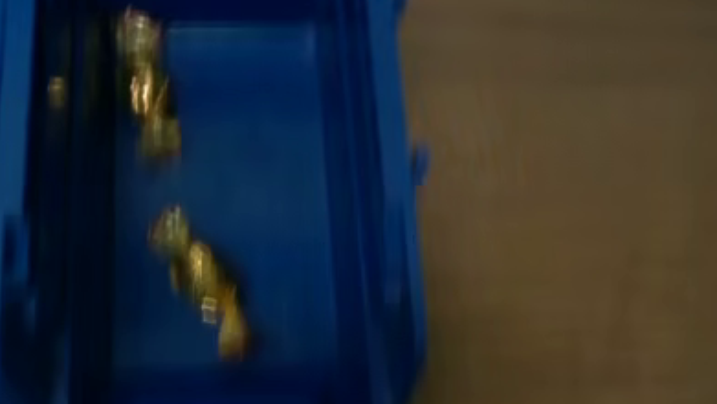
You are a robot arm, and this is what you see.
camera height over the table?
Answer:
It's 21.5 cm up.
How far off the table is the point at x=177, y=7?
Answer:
It's 1.8 cm up.
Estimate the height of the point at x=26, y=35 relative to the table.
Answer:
It's 8.1 cm up.
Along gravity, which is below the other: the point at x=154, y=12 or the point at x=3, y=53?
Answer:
It's the point at x=154, y=12.
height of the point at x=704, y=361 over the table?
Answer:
It's 0.0 cm up.
